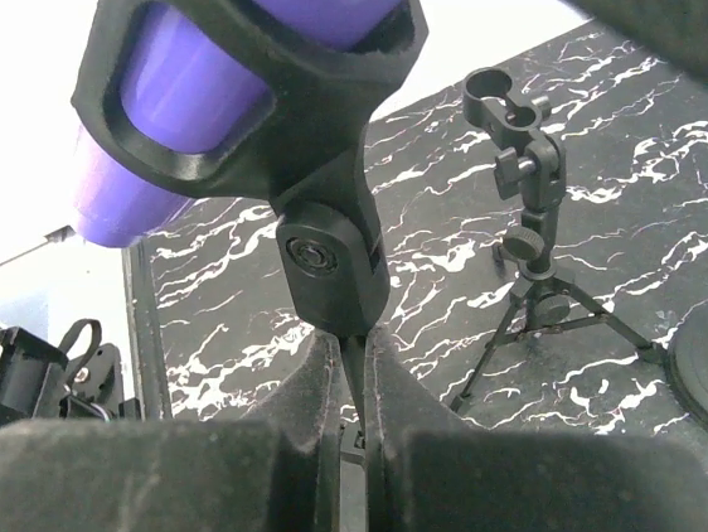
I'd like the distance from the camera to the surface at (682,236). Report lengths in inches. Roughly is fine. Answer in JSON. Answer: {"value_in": 16}
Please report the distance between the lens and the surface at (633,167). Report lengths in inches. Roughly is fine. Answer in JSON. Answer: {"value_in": 18}
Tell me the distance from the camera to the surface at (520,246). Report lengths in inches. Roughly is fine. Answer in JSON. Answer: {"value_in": 10}
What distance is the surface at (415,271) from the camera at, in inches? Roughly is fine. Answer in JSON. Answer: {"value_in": 18}
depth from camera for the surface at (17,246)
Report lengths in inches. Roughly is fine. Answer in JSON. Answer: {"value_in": 25}
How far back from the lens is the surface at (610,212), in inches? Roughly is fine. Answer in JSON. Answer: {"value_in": 17}
